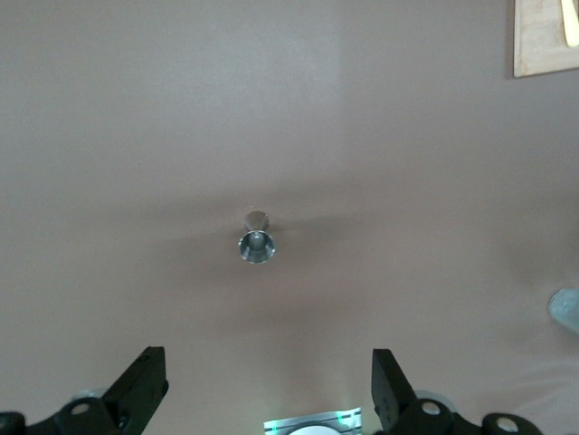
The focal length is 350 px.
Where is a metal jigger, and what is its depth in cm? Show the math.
Pixel: (256, 245)
Edges: (239, 241), (268, 234)
Apparent span = √((268 - 239)² + (241 - 234)²) = 30 px
Real span ≈ 4.3 cm
Depth = focal length × real span / apparent span = 350 × 4.3 / 30 = 50.2 cm
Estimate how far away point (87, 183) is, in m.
0.535
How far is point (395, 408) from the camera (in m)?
0.115
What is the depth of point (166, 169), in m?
0.542
